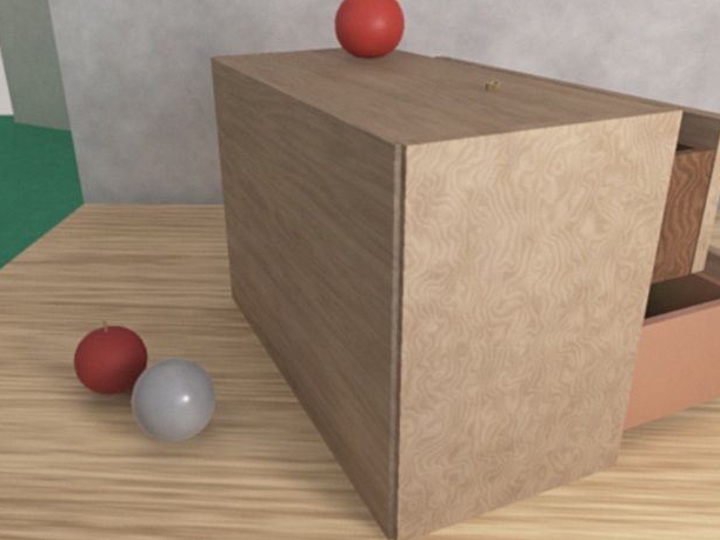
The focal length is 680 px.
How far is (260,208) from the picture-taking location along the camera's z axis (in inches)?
23.81

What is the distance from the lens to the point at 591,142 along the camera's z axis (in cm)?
39.4

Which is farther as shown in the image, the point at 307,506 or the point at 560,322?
the point at 307,506

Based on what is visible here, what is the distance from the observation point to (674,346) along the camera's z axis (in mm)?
535

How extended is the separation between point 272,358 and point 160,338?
130 mm

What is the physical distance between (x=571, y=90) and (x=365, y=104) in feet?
0.500

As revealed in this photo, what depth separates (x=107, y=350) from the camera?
0.582m

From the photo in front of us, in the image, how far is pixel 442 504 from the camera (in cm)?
46.0

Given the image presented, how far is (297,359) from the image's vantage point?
1.915 feet

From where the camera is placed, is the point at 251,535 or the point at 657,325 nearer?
the point at 251,535

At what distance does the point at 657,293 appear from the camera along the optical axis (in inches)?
25.00

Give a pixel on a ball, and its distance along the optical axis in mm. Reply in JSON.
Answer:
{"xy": [173, 399], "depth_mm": 517}

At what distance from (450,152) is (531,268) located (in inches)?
3.93

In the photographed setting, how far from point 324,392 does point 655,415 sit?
27.0 cm

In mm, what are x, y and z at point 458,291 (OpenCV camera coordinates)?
(57, 12, 394)

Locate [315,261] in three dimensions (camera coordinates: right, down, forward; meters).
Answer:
(-0.032, -0.006, 0.493)

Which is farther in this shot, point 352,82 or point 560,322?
point 352,82

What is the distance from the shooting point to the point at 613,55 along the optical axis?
3.242 feet
